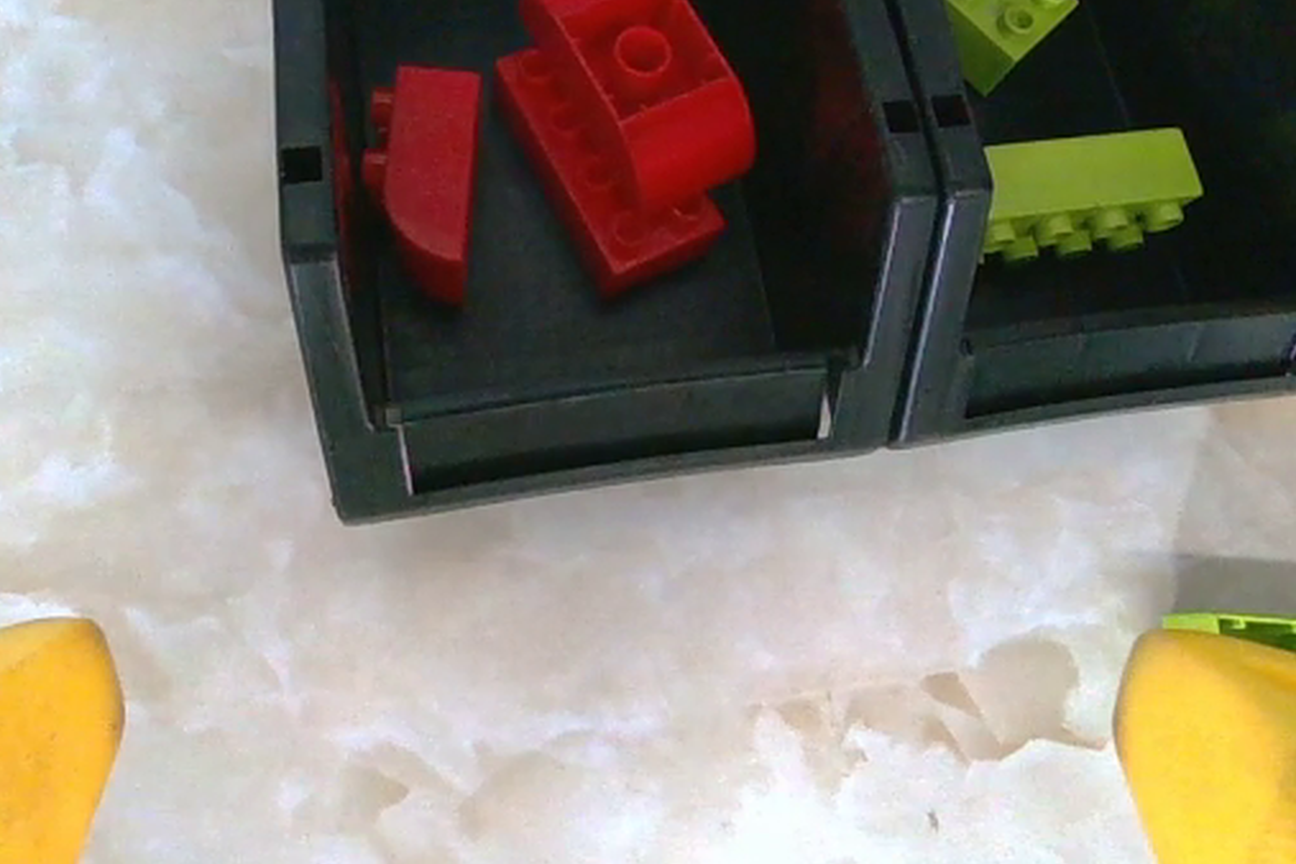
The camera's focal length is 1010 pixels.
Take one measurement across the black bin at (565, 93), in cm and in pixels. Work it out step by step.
Physical span ≈ 11.9 cm
Endpoints: (276, 105), (907, 80)
Span in pixels = √((907 − 276)² + (105 − 80)²) = 631 px
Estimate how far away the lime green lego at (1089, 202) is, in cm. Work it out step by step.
Physical span ≈ 2.7 cm
Endpoints: (1083, 139), (1093, 243)
Span in pixels = √((1093 − 1083)² + (243 − 139)²) = 104 px
Distance = focal length × physical span ÷ span in pixels = 1010 × 2.7 ÷ 104 = 26.2 cm
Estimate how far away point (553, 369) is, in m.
0.248
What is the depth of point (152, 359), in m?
0.237
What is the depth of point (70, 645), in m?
0.087
